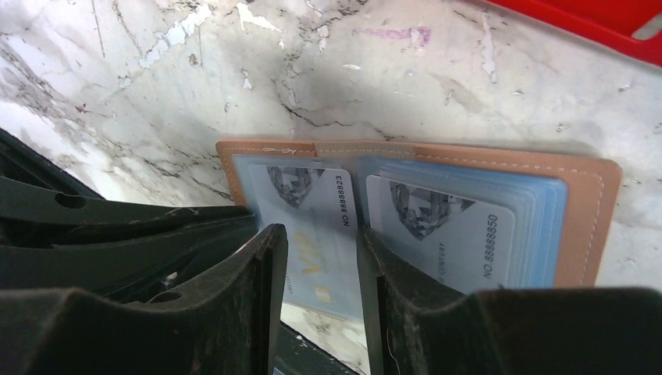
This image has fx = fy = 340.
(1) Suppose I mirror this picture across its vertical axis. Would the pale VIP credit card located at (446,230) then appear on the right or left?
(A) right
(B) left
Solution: (B)
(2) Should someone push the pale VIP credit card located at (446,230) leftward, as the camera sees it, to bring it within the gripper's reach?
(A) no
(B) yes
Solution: (B)
